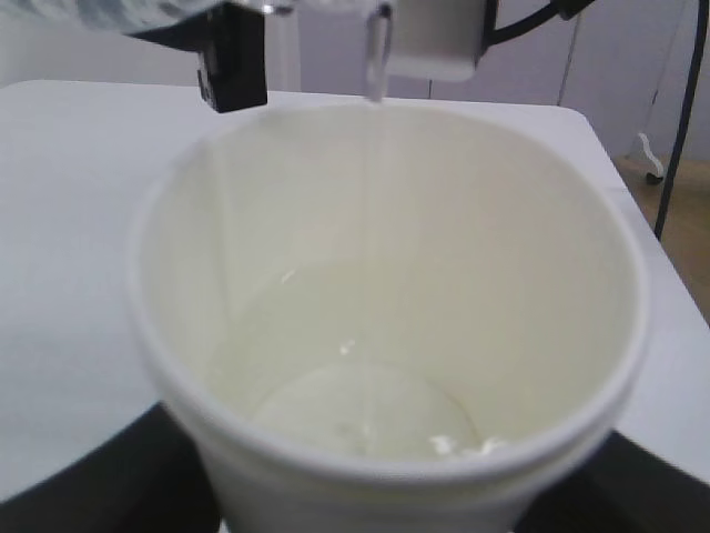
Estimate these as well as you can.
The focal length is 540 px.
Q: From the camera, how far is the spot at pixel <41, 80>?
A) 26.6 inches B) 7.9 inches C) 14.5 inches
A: A) 26.6 inches
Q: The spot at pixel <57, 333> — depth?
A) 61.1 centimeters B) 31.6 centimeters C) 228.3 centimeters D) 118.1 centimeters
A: B) 31.6 centimeters
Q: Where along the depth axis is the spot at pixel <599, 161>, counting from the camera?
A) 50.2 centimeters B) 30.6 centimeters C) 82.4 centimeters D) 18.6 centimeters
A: A) 50.2 centimeters
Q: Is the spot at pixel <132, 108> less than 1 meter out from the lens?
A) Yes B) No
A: A) Yes
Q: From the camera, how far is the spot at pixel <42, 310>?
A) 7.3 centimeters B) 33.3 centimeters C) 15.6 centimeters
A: B) 33.3 centimeters
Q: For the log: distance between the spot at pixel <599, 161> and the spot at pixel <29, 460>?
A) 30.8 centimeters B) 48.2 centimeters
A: B) 48.2 centimeters
